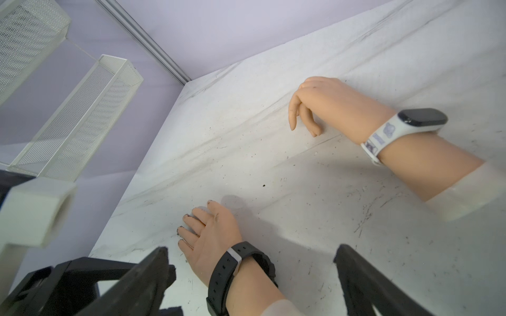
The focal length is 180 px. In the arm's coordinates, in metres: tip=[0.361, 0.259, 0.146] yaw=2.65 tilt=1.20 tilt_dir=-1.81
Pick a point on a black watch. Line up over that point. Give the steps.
Black watch: at (239, 251)
Where the gripper would land: (320, 278)
Gap right in the picture ~ -0.060 m
Gap up in the picture ~ 0.019 m
Picture right, in the arm's axes = (cos(yaw), sin(yaw)) = (cos(2.65), sin(2.65)) = (-0.882, 0.472)
Picture up, in the arm's axes = (-sin(yaw), cos(yaw)) = (-0.472, -0.882)
Move = gap right * picture right + gap up * picture up = -0.060 * (-0.882, 0.472) + 0.019 * (-0.472, -0.882) = (0.044, -0.045) m
Target = tip + move = (0.361, 0.259) + (0.044, -0.045) = (0.405, 0.214) m
Distance to move = sqrt(0.044**2 + (-0.045)**2) = 0.063 m
Lined up before the move (within 0.02 m)? 0.063 >= 0.02, so no
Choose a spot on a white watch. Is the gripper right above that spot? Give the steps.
White watch: at (412, 121)
Where the gripper would land: (320, 278)
Gap right in the picture ~ 0.110 m
Gap up in the picture ~ 0.083 m
Picture right, in the arm's axes = (cos(yaw), sin(yaw)) = (cos(2.65), sin(2.65)) = (-0.882, 0.472)
Picture up, in the arm's axes = (-sin(yaw), cos(yaw)) = (-0.472, -0.882)
Move = gap right * picture right + gap up * picture up = 0.110 * (-0.882, 0.472) + 0.083 * (-0.472, -0.882) = (-0.136, -0.021) m
Target = tip + move = (0.361, 0.259) + (-0.136, -0.021) = (0.225, 0.238) m
Distance to move = sqrt((-0.136)**2 + (-0.021)**2) = 0.138 m
Lined up (within 0.02 m)? 0.138 >= 0.02, so no
